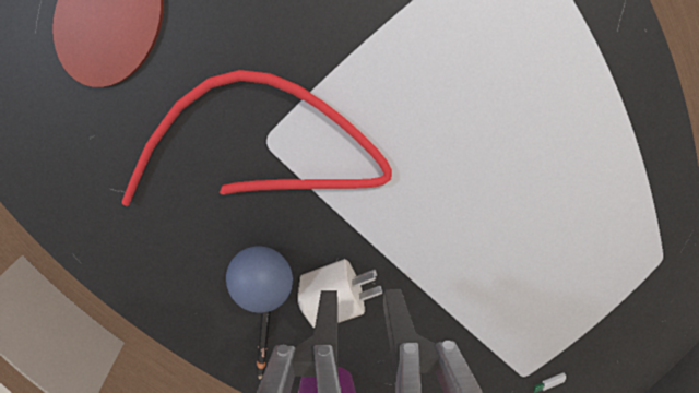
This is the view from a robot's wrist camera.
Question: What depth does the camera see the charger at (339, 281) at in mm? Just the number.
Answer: 206

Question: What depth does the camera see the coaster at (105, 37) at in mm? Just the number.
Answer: 156

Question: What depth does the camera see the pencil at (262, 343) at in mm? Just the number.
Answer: 254

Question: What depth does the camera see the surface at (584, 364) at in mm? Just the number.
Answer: 327

